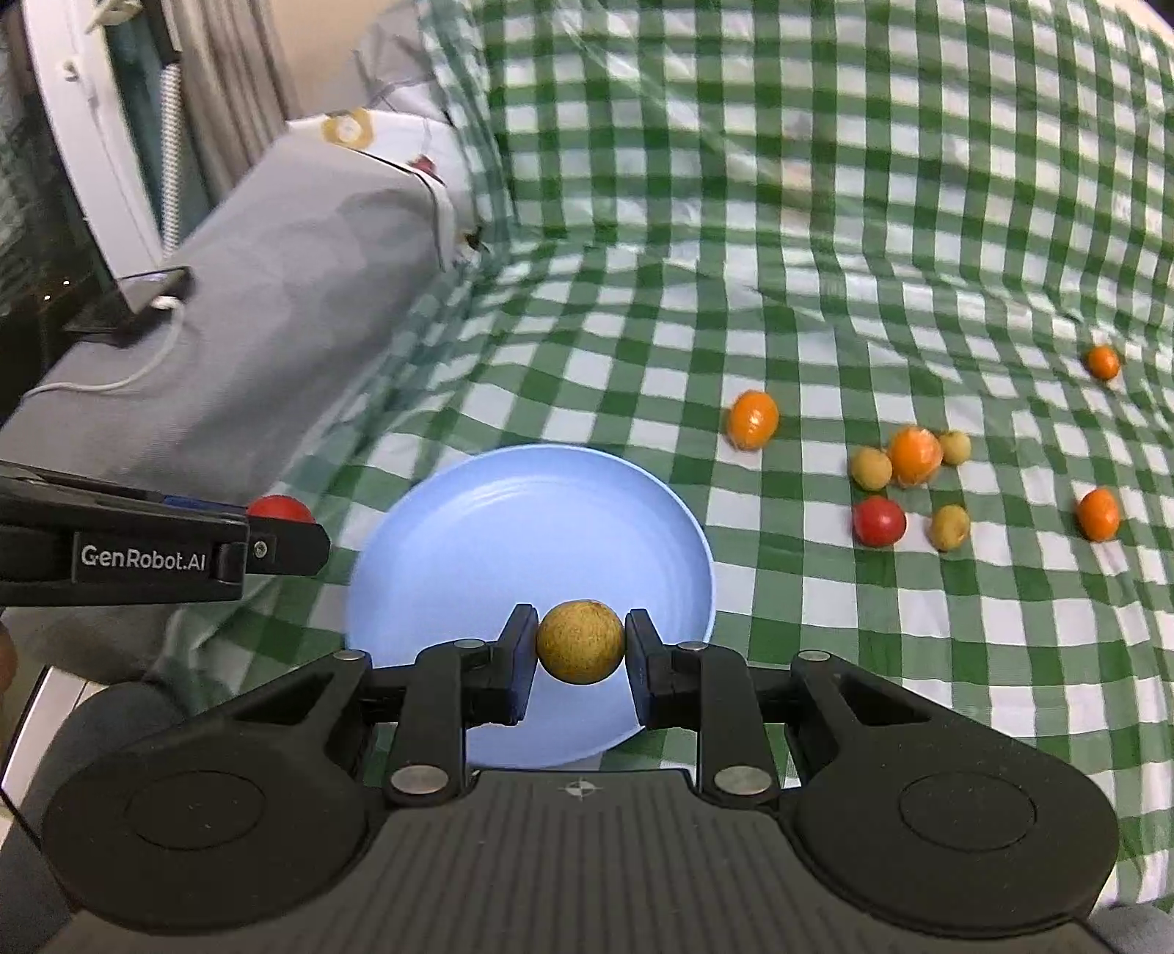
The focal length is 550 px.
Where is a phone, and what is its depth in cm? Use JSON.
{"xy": [132, 296], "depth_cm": 27.8}
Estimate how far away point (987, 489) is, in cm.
30.7
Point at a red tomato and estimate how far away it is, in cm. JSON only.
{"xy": [878, 521], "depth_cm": 28.8}
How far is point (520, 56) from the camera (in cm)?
45.8
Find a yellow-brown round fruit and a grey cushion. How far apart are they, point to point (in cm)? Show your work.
Yellow-brown round fruit: at (579, 641), depth ≈ 12.8 cm
Grey cushion: at (279, 293), depth ≈ 34.5 cm
Gap in the image plane ≈ 29.0 cm
Depth gap = 34.5 - 12.8 = 21.7 cm
Total distance = √(gap in the image plane² + depth gap²) = √(29.0² + 21.7²) = 36.2 cm
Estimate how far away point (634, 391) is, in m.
0.407
